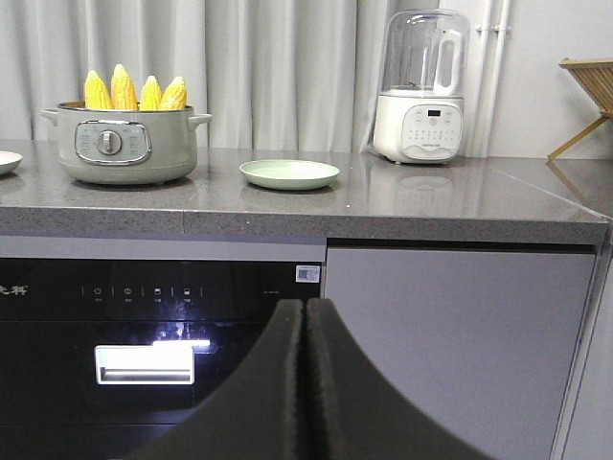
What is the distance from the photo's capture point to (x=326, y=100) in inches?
52.46

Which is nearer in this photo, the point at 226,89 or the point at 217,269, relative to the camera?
the point at 217,269

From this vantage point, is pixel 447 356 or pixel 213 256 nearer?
pixel 213 256

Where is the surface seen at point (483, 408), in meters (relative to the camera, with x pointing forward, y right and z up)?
(0.892, 0.324, -0.360)

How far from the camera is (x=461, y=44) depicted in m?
1.14

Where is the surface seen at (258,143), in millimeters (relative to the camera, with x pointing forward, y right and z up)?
(1367, -147, 208)

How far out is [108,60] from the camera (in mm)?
1270

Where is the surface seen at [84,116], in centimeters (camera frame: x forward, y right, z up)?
(79.0, -37.2, 16.4)

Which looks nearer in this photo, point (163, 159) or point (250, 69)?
point (163, 159)

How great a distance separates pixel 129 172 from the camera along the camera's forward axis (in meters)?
0.81

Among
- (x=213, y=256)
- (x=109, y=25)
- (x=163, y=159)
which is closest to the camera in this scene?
(x=213, y=256)

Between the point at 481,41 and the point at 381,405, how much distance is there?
55.30 inches

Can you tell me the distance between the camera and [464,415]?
89.4 centimetres

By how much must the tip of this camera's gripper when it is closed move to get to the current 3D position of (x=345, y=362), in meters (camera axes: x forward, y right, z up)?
(-0.034, 0.006, 0.003)

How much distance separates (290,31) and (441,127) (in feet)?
1.52

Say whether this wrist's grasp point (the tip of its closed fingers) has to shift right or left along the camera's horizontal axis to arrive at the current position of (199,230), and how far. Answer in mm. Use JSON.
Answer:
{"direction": "left", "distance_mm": 172}

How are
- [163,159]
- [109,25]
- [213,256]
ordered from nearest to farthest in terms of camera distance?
[213,256] < [163,159] < [109,25]

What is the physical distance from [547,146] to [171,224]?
3.775ft

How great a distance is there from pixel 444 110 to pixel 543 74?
41.0cm

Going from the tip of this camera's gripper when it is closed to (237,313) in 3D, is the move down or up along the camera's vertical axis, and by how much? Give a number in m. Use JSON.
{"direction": "down", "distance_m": 0.138}

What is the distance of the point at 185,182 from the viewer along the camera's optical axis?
2.995 ft

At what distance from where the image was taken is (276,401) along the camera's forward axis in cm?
7.3

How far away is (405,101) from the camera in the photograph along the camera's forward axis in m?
1.15

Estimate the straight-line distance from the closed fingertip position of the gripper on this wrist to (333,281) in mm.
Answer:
682

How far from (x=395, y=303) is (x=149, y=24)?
0.95 metres

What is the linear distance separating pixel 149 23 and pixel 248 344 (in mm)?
887

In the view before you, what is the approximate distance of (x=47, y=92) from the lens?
4.181 feet
